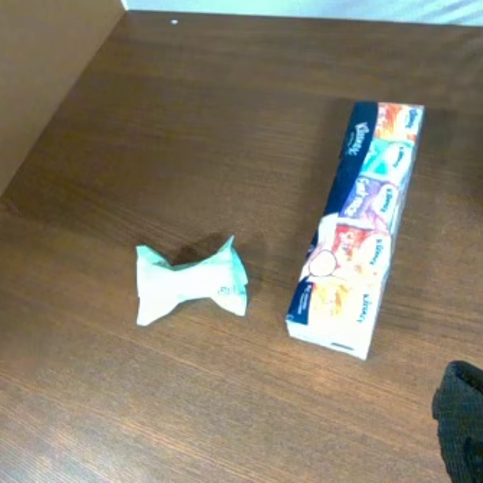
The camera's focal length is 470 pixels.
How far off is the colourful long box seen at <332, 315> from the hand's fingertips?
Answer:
33.1cm
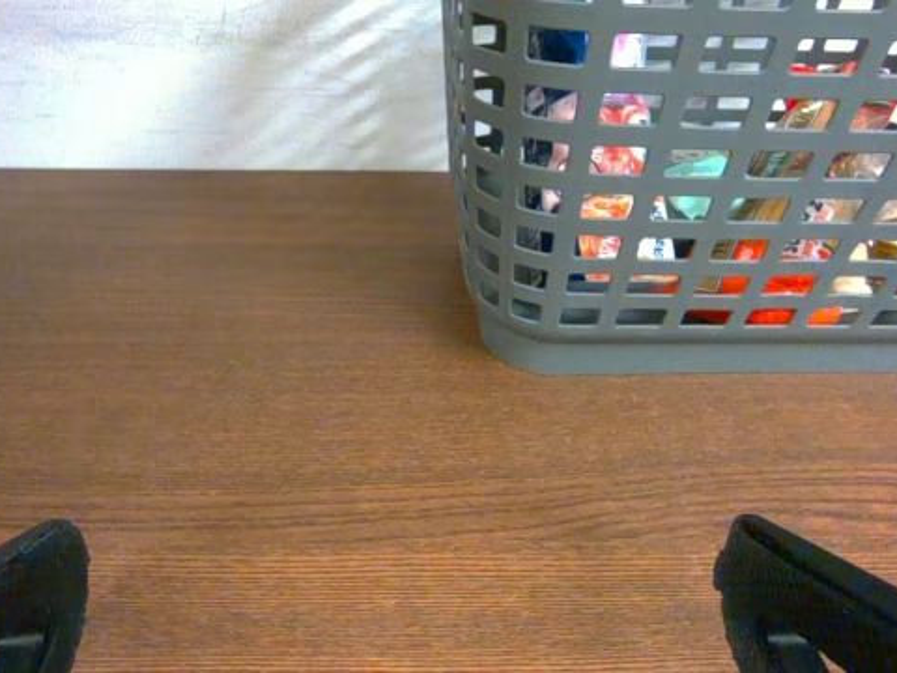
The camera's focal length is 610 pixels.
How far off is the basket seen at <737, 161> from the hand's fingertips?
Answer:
24.4cm
